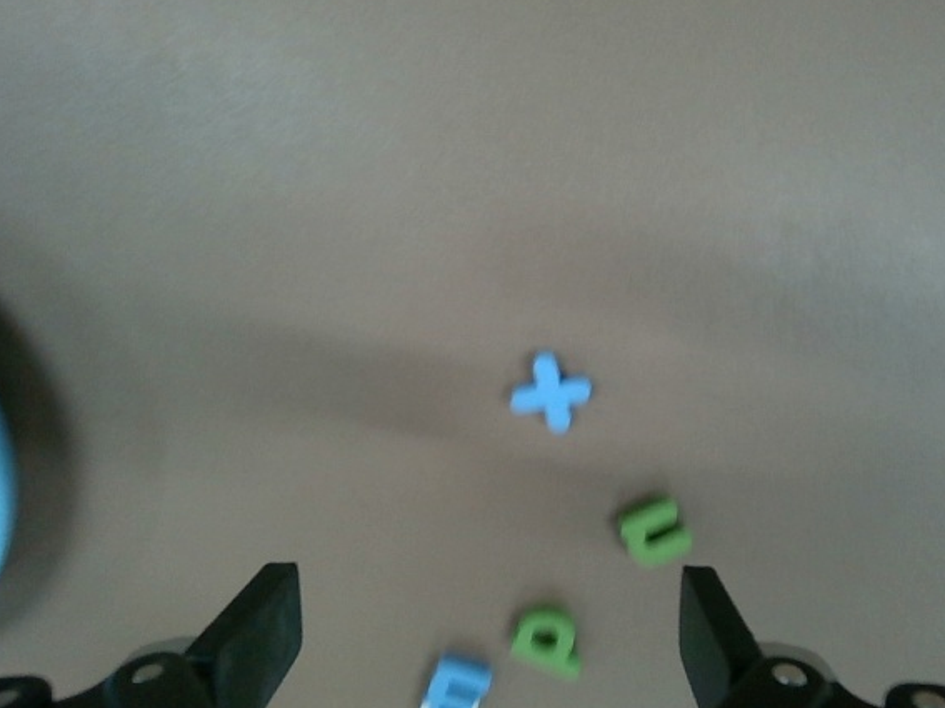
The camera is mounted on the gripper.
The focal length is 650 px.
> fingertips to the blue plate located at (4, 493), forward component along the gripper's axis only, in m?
0.068
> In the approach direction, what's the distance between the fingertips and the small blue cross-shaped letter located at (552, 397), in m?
0.085
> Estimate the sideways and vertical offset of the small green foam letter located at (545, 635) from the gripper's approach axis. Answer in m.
0.017 right / 0.066 down
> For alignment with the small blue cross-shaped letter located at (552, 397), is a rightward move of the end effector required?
yes
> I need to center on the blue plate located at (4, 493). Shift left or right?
left
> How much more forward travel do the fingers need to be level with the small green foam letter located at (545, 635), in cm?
10.6
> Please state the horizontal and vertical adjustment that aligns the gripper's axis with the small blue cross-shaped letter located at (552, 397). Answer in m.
0.019 right / 0.040 up
